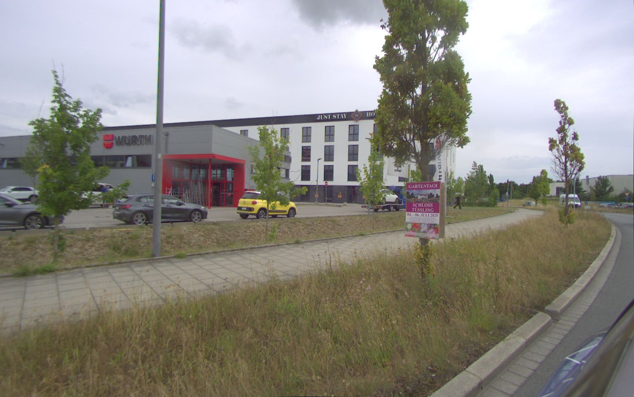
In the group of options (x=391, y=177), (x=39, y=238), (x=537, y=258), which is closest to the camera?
(x=537, y=258)

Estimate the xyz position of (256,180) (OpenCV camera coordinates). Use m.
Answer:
(-2.44, -0.61, 14.24)

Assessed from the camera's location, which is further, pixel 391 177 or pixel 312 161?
pixel 312 161

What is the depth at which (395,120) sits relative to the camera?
16.3 ft

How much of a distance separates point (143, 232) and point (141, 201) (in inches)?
73.9

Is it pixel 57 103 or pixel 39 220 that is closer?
pixel 57 103

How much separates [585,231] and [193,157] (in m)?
25.6

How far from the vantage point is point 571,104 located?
1415cm

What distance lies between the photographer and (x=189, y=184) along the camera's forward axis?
31.1 metres

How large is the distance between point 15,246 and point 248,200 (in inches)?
405

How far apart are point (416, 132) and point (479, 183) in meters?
47.1

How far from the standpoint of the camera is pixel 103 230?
13108 mm

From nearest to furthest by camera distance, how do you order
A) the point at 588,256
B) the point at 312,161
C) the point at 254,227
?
the point at 588,256 → the point at 254,227 → the point at 312,161

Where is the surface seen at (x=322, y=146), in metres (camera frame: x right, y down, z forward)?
(1.68, -7.76, 54.99)

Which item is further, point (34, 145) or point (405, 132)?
point (34, 145)

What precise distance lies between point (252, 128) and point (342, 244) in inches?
2110

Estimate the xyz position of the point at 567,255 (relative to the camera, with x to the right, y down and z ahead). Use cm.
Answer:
(583, 134, 750)

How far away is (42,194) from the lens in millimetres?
8644

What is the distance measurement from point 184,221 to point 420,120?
44.3ft

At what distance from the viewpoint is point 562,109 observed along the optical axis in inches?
557

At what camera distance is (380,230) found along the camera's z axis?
468 inches

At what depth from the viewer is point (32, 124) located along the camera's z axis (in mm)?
9134

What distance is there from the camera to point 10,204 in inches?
475
